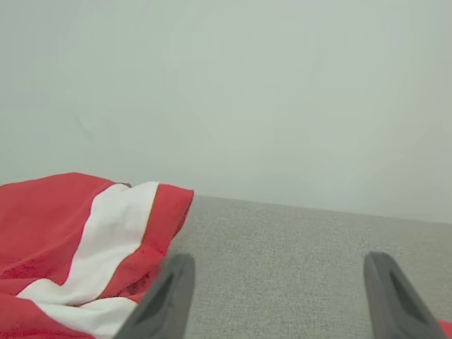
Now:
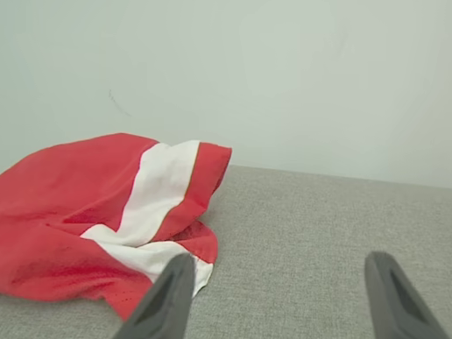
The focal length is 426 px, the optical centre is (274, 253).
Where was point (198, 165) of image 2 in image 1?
[156, 210]
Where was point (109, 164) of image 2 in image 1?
[58, 207]
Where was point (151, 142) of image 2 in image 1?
[106, 183]
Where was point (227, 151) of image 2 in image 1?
[188, 193]
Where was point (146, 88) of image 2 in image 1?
[114, 113]
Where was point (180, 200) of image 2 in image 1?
[135, 247]
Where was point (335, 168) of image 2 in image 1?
[310, 196]
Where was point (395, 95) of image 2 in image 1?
[371, 124]
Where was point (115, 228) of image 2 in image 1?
[60, 281]
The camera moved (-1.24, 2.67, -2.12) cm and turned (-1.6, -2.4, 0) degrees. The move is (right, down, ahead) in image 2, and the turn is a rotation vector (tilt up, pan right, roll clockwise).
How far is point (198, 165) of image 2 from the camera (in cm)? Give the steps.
Match in image 1: (156, 210)
Lens distortion: small
Corrected for the turn = (156, 210) rotated by (1.6, 2.4, 0) degrees = (175, 198)
Disparity in y = 198 − 165 = 33 px
Pixels from centre = 198 − 253 = -55 px
Depth = (focal length × move down − pixels from centre × move ahead) ÷ disparity = (426 × 2.67 − (-55) × (-2.12)) ÷ 33 = (1137.42 − 116.6) ÷ 33 = 1020.82 ÷ 33 = 30.9 cm
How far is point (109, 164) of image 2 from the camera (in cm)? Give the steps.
Match in image 1: (58, 207)
Lens distortion: small
Corrected for the turn = (58, 207) rotated by (1.6, 2.4, 0) degrees = (79, 196)
Disparity in y = 196 − 164 = 32 px
Pixels from centre = 196 − 253 = -57 px
Depth = (focal length × move down − pixels from centre × move ahead) ÷ disparity = (426 × 2.67 − (-57) × (-2.12)) ÷ 32 = (1137.42 − 120.84) ÷ 32 = 1016.58 ÷ 32 = 31.8 cm
